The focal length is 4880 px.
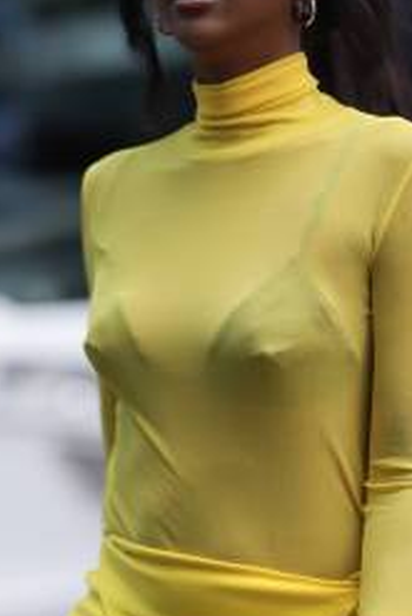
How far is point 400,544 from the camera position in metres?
5.07

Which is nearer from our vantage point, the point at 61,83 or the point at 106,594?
the point at 106,594

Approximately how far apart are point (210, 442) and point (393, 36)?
1.92ft

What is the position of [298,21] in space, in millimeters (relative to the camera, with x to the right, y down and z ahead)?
(100, -311, 5301)

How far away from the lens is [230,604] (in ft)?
16.9

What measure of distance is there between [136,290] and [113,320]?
0.15 feet

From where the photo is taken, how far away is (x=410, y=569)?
16.6ft

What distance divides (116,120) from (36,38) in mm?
366

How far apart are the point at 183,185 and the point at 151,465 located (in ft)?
1.02

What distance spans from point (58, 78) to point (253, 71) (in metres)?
6.78

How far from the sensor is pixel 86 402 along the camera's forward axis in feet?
36.5

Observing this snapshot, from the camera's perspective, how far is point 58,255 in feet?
38.8

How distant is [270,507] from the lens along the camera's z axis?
514cm

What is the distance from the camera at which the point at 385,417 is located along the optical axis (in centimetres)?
508

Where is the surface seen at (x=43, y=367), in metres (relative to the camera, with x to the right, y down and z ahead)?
(-0.37, 0.14, 11.08)

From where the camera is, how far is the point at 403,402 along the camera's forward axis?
5.07m

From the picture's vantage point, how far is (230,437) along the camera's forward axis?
5.11 m

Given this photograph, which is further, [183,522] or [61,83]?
[61,83]

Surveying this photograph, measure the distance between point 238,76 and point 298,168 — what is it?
0.45 feet

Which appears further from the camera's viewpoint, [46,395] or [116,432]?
[46,395]

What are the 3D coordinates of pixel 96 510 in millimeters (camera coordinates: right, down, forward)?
(-253, 466, 11239)
